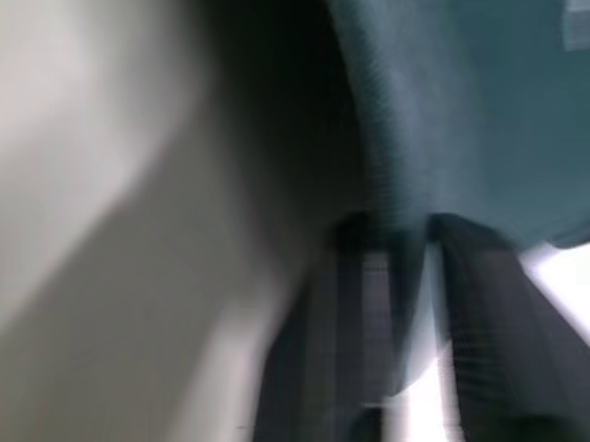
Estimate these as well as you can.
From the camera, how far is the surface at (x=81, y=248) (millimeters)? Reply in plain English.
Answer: Approximately 86mm.
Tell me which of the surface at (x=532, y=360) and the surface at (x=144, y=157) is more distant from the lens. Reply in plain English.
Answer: Probably the surface at (x=144, y=157).
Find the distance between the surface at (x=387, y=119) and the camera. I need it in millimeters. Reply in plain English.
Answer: 79mm or so.
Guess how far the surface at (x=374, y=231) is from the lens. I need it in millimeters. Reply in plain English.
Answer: 84mm.
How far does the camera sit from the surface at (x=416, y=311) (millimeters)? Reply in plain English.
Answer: Roughly 94mm from the viewpoint.
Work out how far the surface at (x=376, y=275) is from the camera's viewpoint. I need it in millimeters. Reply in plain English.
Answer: Around 76mm.
